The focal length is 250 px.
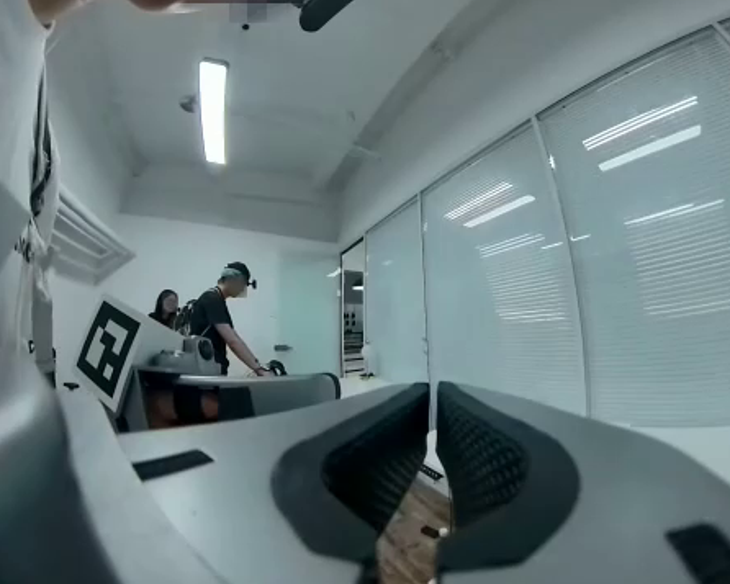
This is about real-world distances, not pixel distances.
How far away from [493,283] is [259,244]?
327.3cm

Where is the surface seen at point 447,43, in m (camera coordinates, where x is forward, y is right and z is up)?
(1.400, 0.571, 2.106)

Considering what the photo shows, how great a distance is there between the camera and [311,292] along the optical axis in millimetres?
3682

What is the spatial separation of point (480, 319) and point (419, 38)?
2.157 metres

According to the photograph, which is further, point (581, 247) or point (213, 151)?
point (213, 151)

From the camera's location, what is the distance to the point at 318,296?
3702mm

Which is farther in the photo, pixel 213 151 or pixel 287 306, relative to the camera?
pixel 287 306

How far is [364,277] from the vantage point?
9.599 feet

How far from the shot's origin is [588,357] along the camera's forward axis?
770 mm

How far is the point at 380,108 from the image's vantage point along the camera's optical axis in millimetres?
2284

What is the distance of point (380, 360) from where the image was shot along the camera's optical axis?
249.4 centimetres

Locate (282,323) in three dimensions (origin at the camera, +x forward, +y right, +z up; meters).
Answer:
(3.503, -1.146, -0.435)

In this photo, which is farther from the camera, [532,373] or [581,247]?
[532,373]

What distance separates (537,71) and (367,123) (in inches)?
80.87

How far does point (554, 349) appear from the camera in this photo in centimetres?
92.2

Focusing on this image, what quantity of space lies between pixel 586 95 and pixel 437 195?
121.5 cm

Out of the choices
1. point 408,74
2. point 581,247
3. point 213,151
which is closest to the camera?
point 581,247

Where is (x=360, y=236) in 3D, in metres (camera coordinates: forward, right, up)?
(3.075, -0.064, 0.691)

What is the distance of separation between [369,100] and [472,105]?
3.786 feet

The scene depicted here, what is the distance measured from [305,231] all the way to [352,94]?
2155 mm

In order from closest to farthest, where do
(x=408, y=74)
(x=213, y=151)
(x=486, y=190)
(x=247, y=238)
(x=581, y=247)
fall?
(x=581, y=247)
(x=486, y=190)
(x=408, y=74)
(x=213, y=151)
(x=247, y=238)

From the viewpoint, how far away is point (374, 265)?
8.904 ft

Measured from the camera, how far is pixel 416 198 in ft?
6.555
